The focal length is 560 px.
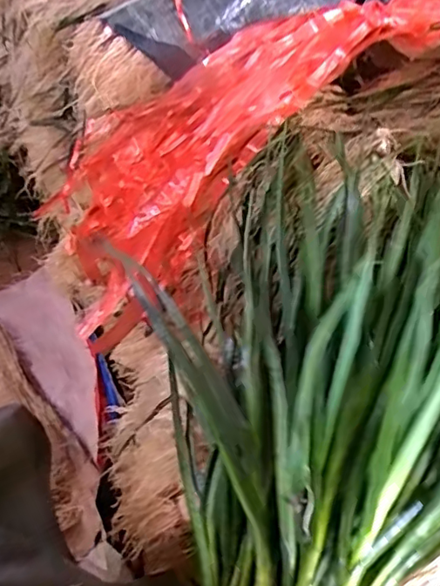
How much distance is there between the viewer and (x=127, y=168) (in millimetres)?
694

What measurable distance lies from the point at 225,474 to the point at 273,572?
0.08 m

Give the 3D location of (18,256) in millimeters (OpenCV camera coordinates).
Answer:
(-425, -78, 1184)

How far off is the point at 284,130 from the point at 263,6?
0.24 meters

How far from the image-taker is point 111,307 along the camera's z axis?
0.66 meters

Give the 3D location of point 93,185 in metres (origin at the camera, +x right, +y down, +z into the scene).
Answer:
(-0.175, -0.149, 0.773)

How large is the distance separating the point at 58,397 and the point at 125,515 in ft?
1.57

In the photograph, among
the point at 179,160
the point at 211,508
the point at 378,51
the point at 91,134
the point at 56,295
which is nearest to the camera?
the point at 211,508

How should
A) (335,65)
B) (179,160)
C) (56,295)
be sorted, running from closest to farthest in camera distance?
(335,65) → (179,160) → (56,295)

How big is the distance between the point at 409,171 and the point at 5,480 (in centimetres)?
39.0

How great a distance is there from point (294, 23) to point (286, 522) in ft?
1.57

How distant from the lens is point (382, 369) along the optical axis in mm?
342

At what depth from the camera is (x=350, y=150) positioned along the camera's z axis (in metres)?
0.47

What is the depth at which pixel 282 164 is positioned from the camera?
52.4 centimetres

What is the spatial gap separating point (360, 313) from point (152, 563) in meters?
0.25

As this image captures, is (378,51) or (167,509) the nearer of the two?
(167,509)

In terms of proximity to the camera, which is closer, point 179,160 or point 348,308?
point 348,308

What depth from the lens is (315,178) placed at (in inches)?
19.88

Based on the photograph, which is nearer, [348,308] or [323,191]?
[348,308]

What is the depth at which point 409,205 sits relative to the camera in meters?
0.44

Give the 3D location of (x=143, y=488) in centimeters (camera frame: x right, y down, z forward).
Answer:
(-5.7, 14.5, 42.3)

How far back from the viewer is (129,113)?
0.70 m

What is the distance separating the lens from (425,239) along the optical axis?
0.41 meters
